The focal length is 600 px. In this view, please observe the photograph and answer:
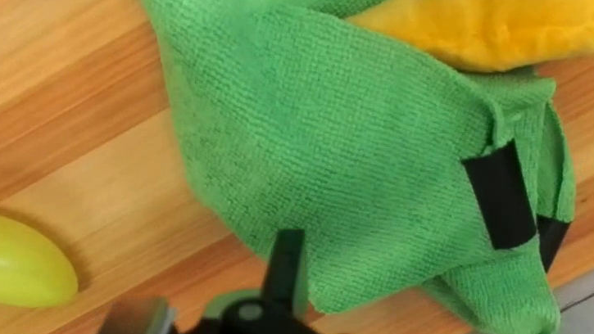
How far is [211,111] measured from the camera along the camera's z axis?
21.3cm

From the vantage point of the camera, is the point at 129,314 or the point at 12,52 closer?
the point at 129,314

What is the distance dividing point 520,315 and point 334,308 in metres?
0.081

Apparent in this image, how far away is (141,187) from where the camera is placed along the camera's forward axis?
25.9cm

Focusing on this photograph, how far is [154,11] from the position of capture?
20.3 cm

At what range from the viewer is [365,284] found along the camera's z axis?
0.780 feet

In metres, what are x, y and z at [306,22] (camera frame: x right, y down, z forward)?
(0.004, -0.051, 0.213)

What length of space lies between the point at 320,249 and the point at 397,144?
0.050 metres

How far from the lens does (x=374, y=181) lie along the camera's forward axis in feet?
0.738

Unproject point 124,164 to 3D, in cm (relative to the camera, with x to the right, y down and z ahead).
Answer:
(-6.9, -0.1, 25.4)

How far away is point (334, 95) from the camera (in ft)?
0.714

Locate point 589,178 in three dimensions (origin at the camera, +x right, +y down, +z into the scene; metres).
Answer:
(0.129, 0.005, 0.253)

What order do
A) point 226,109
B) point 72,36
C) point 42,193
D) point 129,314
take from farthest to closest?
1. point 42,193
2. point 72,36
3. point 226,109
4. point 129,314

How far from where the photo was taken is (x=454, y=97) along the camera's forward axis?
0.217m

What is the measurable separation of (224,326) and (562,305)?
208 mm

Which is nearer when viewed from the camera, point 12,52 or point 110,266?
point 12,52

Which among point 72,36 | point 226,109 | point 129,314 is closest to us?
point 129,314

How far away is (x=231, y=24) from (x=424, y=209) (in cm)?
9.9

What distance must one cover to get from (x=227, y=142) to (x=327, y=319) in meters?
0.109

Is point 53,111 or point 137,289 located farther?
point 137,289

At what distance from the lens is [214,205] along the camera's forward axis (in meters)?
0.235

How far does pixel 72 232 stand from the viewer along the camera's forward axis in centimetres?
26.5

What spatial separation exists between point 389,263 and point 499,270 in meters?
0.050
